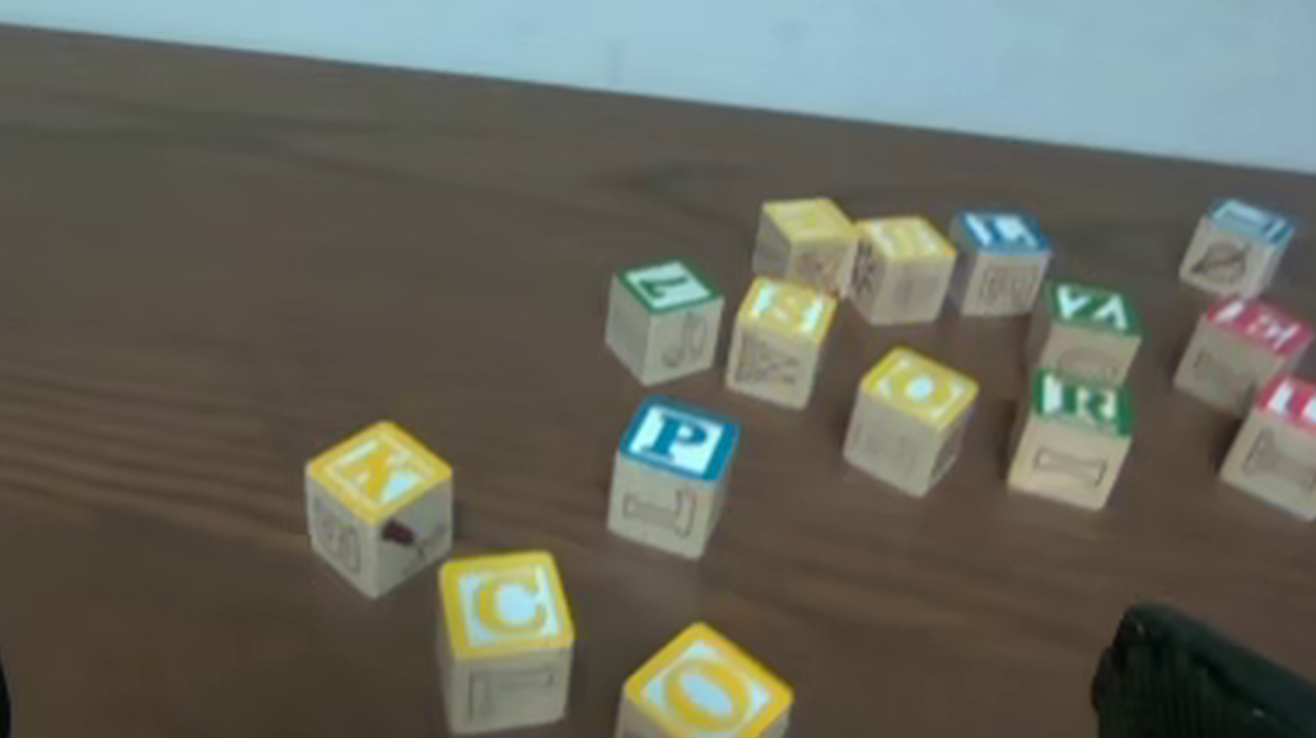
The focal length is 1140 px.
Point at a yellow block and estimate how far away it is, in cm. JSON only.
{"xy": [509, 617], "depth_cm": 27.6}
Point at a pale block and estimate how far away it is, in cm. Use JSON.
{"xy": [911, 396], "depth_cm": 35.8}
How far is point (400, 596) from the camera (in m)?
0.318
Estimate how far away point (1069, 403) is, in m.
0.359
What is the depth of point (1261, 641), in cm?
32.1
